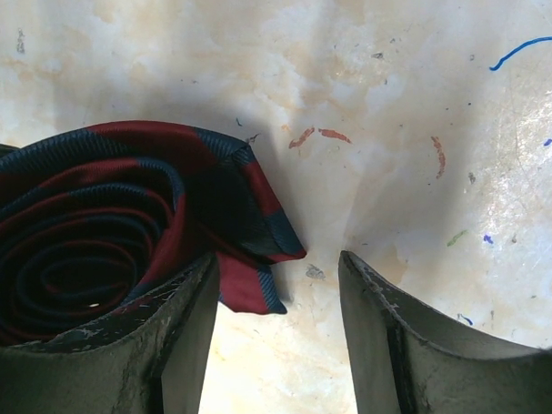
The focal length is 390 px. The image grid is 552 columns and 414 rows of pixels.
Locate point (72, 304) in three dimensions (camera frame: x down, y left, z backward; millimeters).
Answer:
(35, 73, -143)

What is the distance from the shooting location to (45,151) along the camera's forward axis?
12.0 cm

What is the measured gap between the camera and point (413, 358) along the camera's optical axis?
67 millimetres

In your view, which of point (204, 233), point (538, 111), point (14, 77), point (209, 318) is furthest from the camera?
point (14, 77)

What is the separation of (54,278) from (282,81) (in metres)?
0.11

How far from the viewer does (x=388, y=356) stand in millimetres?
82

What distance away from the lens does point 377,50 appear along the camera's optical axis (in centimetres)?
11.9

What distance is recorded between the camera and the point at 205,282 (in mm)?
125

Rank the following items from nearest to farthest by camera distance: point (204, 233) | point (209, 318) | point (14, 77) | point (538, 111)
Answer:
point (538, 111), point (209, 318), point (204, 233), point (14, 77)

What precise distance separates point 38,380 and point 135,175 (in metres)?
0.10

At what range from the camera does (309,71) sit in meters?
0.13

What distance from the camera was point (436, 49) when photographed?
0.11 meters

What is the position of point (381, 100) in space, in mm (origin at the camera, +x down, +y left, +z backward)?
(-34, -34, -124)

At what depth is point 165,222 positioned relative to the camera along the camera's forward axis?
14.1cm

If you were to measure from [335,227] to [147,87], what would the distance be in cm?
9.0

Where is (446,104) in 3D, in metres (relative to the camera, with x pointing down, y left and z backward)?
(-0.031, -0.052, -0.118)

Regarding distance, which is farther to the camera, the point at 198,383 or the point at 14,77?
the point at 14,77

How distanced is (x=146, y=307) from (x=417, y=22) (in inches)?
4.20

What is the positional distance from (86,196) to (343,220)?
89 millimetres

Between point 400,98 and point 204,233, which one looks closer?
point 400,98

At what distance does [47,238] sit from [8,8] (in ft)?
0.33

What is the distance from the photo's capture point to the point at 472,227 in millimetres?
128

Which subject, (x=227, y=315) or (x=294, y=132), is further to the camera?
(x=227, y=315)
